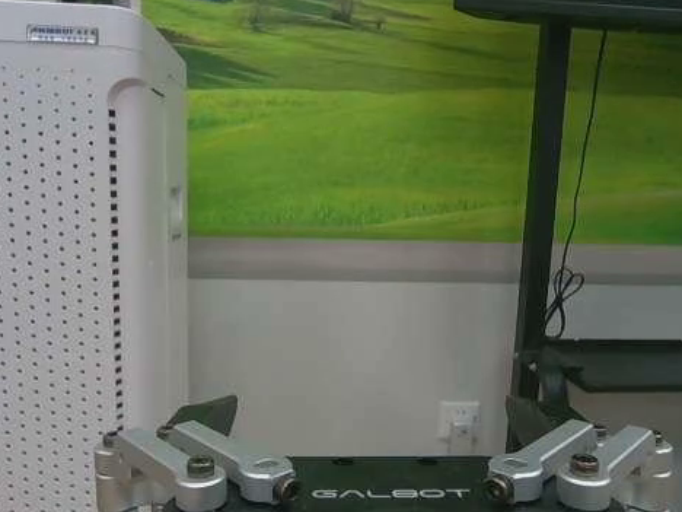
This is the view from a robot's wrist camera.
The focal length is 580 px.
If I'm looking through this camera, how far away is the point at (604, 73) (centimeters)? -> 114.5
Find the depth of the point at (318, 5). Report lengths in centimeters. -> 110.4
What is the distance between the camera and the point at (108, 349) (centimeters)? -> 63.4
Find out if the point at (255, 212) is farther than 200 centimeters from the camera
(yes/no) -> no
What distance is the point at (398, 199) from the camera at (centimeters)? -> 115.9
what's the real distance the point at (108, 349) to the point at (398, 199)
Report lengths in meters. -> 0.680
